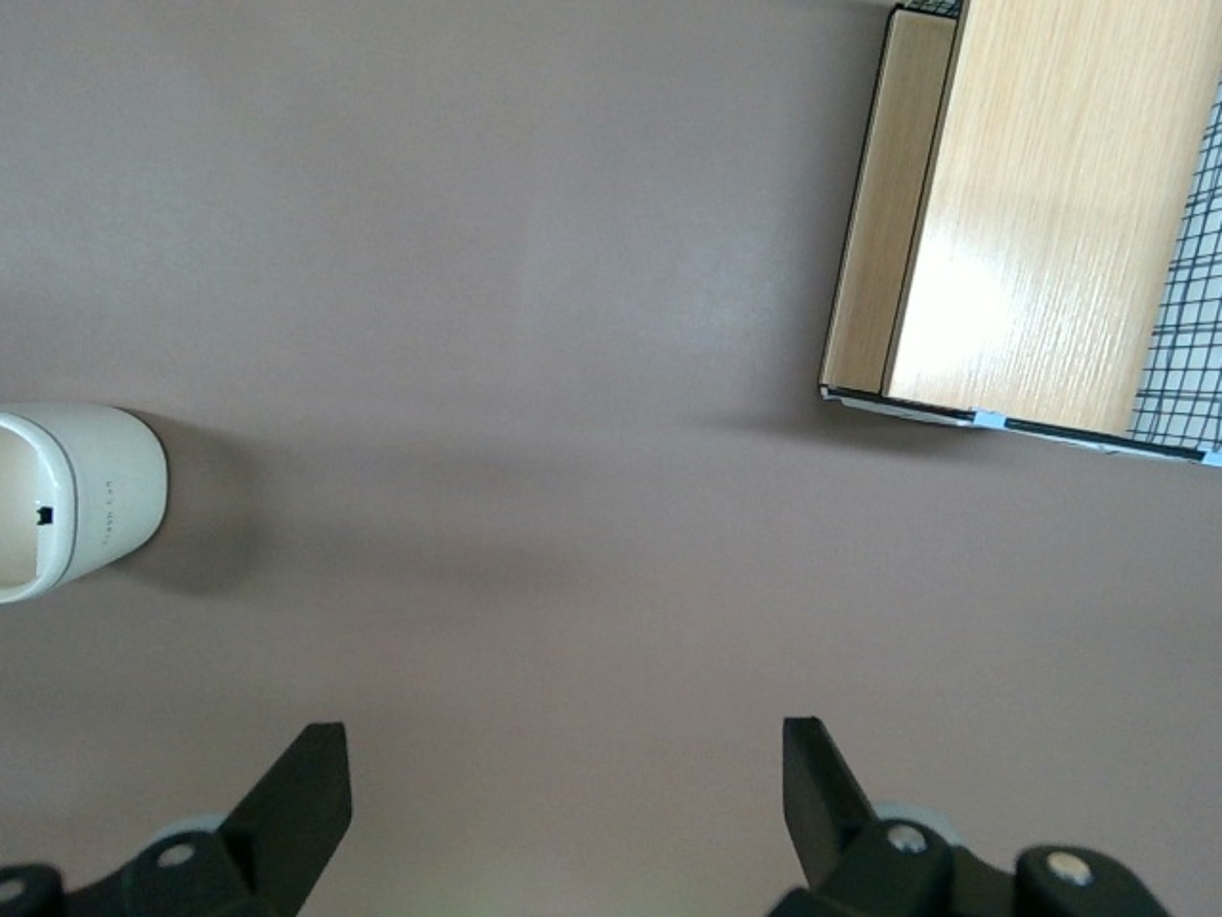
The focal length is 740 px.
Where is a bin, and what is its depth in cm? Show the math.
Location: (77, 501)
Endpoints: (84, 405), (84, 574)
Size in the image = 574 − 405 = 169 px
Physical size ≈ 12.4 cm
Depth = focal length × physical size / size in the image = 740 × 12.4 / 169 = 54.3 cm
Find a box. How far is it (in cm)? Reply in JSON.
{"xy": [1041, 211], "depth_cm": 42.5}
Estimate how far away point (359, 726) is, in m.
0.643
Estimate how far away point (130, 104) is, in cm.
56.5
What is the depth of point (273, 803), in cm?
10.8
